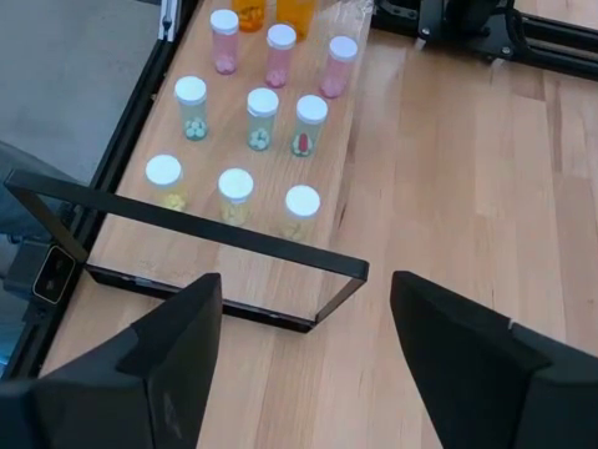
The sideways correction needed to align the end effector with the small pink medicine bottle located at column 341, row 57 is 51 mm right.
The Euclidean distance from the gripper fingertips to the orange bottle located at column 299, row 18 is 406 mm.
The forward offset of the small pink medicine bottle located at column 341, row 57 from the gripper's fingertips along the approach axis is 316 mm.
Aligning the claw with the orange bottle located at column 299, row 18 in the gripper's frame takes 14 mm right and 110 mm up.
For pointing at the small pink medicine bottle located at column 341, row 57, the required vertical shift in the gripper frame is up.
